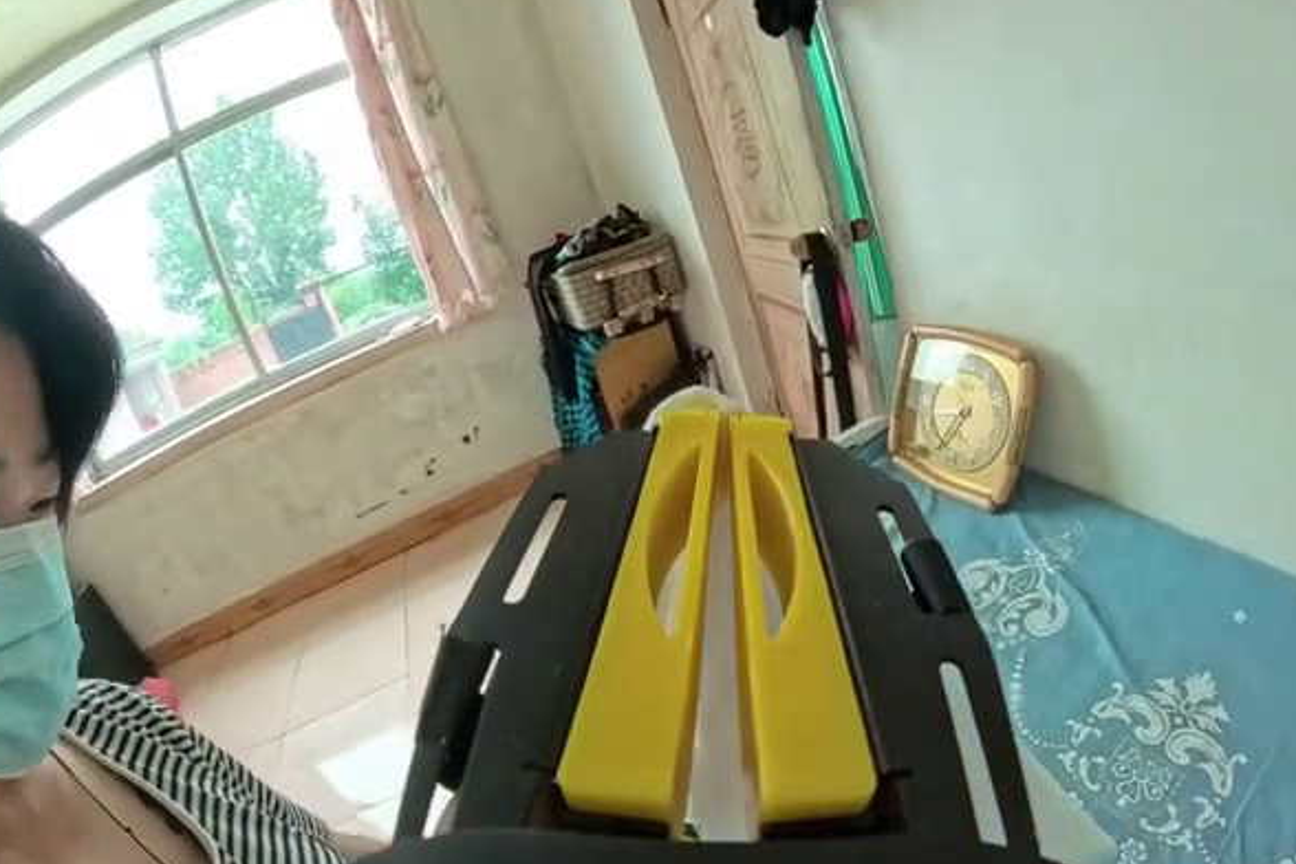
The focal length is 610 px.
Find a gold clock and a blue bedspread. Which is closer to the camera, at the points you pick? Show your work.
Gold clock: pixel (964, 402), depth ≈ 136.9 cm
Blue bedspread: pixel (1184, 666), depth ≈ 77.0 cm
Compare the depths: 77.0 < 136.9
Closer to the camera: blue bedspread
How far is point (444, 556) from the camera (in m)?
3.197
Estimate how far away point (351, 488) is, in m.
3.143
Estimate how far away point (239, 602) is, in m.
2.972
